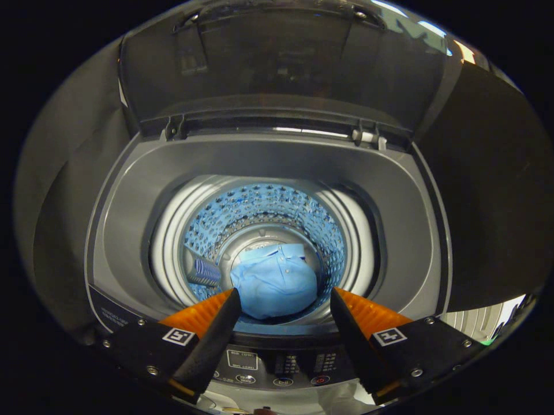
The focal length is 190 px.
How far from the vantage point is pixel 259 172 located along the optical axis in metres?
0.200

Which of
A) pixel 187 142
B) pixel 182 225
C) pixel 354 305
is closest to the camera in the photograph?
pixel 354 305

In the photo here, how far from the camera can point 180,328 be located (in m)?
0.076

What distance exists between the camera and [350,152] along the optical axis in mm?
158

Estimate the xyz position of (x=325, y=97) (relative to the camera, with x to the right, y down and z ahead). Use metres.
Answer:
(0.041, -0.114, 0.138)

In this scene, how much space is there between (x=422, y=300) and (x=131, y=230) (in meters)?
0.291

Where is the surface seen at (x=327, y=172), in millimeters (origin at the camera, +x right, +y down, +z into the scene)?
(51, -42, 187)

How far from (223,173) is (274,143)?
75 millimetres

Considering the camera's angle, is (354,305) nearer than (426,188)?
Yes

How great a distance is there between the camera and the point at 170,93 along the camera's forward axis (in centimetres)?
13.4

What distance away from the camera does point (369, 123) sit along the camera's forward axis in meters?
0.152

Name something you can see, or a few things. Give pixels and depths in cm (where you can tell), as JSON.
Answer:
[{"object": "pale balance ring", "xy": [170, 231]}, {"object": "ribbed grey insert", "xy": [203, 272]}, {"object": "grey top deck", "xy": [407, 219], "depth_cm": 14.6}, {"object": "light blue shirt", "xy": [275, 280]}, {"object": "control panel", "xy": [274, 366]}, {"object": "washing machine lid", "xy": [285, 57]}]

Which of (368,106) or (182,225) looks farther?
(182,225)

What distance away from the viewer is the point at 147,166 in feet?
0.561

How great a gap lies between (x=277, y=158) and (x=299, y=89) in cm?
8.1

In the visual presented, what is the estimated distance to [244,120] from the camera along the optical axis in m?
0.168

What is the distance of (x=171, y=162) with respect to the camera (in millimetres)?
182

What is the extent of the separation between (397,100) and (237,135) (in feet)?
0.519
